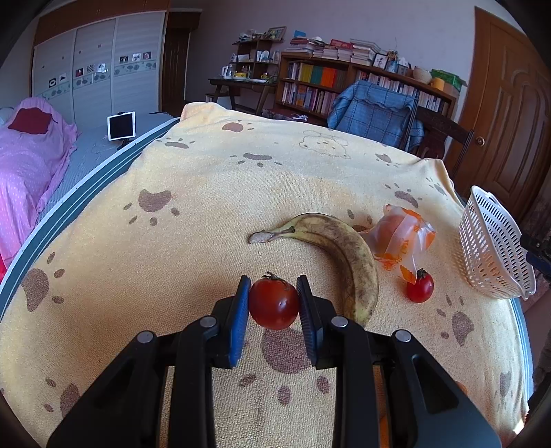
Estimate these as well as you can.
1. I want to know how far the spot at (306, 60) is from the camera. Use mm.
It's 1466 mm away.
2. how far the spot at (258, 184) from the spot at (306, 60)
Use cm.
Somewhere around 193.3 cm.
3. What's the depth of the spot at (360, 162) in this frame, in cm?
35.4 cm or so.
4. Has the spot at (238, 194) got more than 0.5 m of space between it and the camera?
No
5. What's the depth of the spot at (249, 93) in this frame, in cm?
Somewhere near 252.3 cm.
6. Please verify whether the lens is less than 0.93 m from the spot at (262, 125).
Yes
